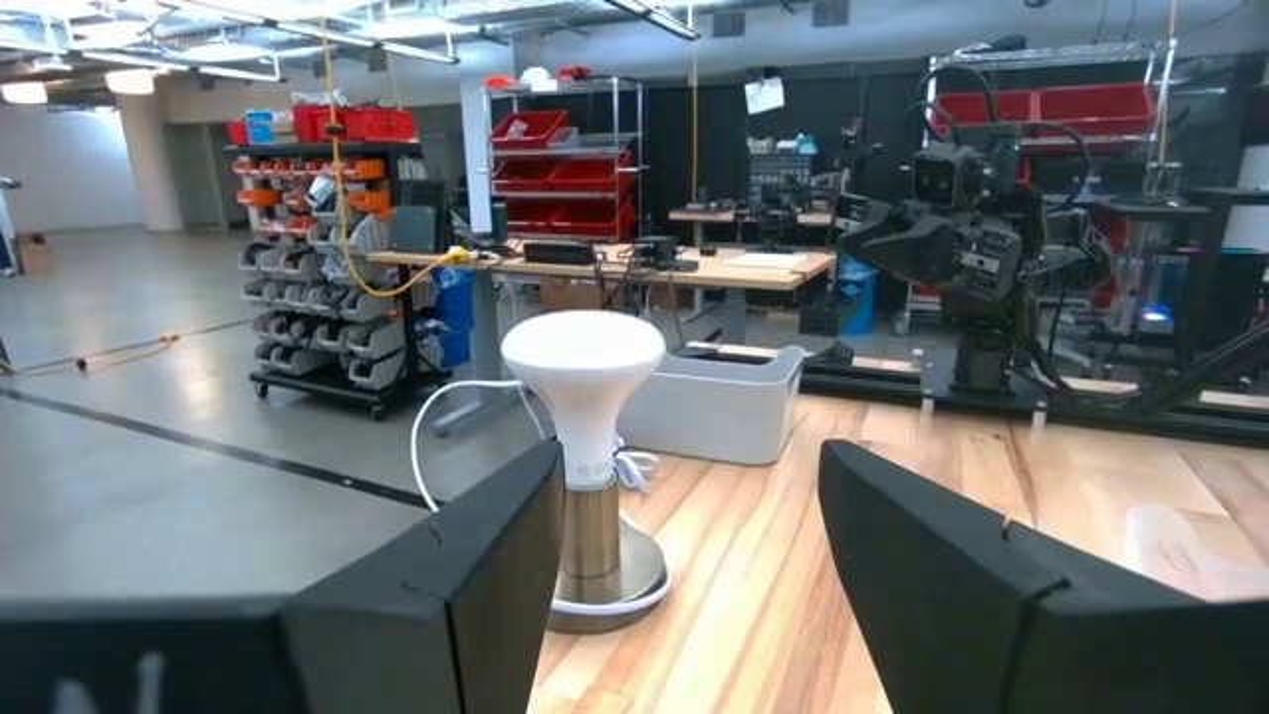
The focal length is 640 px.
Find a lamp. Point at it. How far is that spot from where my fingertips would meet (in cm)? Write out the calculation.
Where the fingertips would meet: pixel (699, 475), depth: about 11.0 cm
Lamp: pixel (579, 354), depth: about 34.7 cm
Forward = object depth - fingertip depth = 34.7 - 11.0 = 23.7 cm
Right of the fingertips: about -4.2 cm
Down from the fingertips: about -2.4 cm
Distance = sqrt(forward^2 + right^2 + down^2) = sqrt(23.7^2 + (-4.2)^2 + (-2.4)^2) = 24.2 cm
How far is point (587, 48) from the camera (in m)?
5.349
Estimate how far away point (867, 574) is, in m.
0.089
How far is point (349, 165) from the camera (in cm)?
290.5
